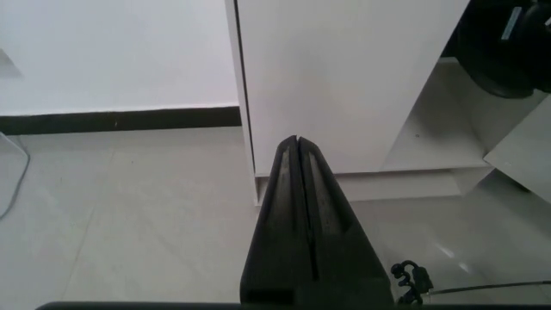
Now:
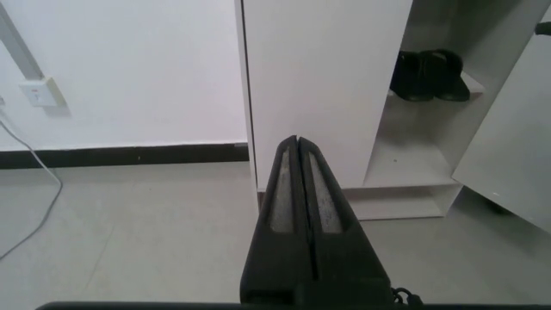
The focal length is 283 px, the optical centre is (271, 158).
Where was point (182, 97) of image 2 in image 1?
[158, 53]
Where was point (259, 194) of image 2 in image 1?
[257, 180]
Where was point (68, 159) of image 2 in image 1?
[32, 126]
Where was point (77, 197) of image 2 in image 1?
[49, 172]
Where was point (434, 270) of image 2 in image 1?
[449, 259]
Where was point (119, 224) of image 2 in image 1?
[99, 205]
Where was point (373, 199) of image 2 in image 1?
[386, 175]
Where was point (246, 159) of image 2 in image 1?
[241, 125]
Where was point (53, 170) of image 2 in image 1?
[17, 139]
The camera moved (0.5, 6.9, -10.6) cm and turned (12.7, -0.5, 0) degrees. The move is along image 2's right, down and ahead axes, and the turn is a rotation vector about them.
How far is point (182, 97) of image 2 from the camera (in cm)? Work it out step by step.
Match in image 1: (158, 53)
Lens distortion: small
With the camera's turn undone = (158, 53) rotated by (-12.7, 0.5, 0) degrees = (167, 120)
Parallax in y = 120 - 97 = 23 px
Pixels from centre = 120 - 158 = -38 px
Depth = (focal length × move down - pixels from centre × move ahead) / parallax = (283 × 6.9 - (-38) × (-10.6)) / 23 = (1952.7 - 402.8) / 23 = 1549.9 / 23 = 67.4 cm
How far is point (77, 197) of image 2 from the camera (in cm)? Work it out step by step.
Match in image 1: (49, 172)
Lens distortion: small
With the camera's turn undone = (49, 172) rotated by (-12.7, 0.5, 0) degrees = (45, 236)
Parallax in y = 236 - 197 = 39 px
Pixels from centre = 236 - 158 = 78 px
Depth = (focal length × move down - pixels from centre × move ahead) / parallax = (283 × 6.9 - 78 × (-10.6)) / 39 = (1952.7 - (-826.8)) / 39 = 2779.5 / 39 = 71.3 cm
